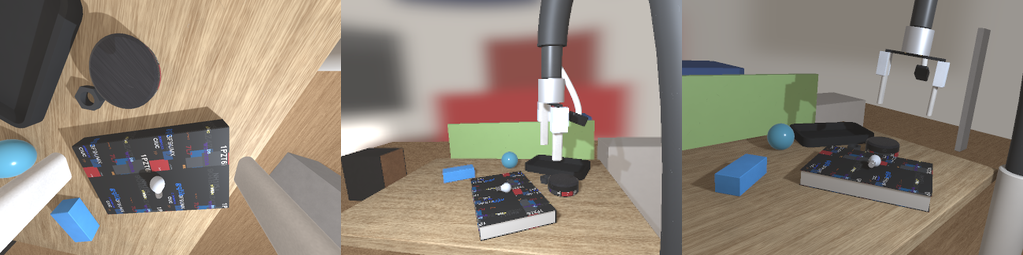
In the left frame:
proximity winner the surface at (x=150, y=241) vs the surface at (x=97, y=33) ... The surface at (x=97, y=33).
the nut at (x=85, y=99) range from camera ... 200 mm.
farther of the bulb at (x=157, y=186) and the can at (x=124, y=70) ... The bulb.
